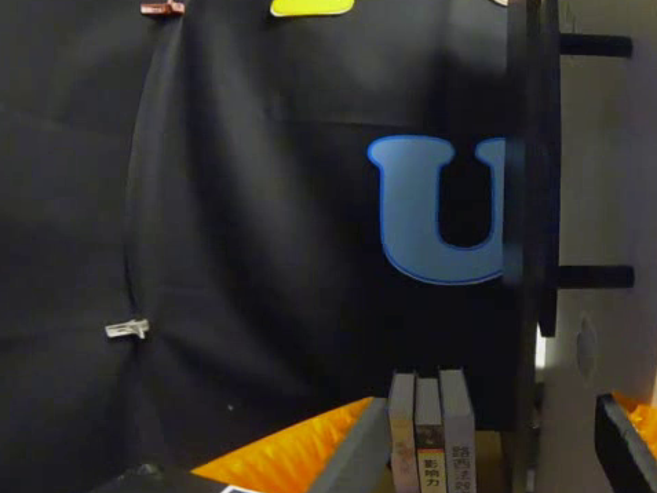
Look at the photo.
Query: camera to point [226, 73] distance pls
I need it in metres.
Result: 0.832 metres
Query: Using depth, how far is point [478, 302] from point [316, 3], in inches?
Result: 30.1 inches
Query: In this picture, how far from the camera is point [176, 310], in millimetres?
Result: 878 millimetres
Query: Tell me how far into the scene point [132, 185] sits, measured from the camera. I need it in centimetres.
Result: 80.9 centimetres
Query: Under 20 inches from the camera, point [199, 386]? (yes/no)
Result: no
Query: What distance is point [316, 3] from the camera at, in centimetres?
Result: 79.0 centimetres
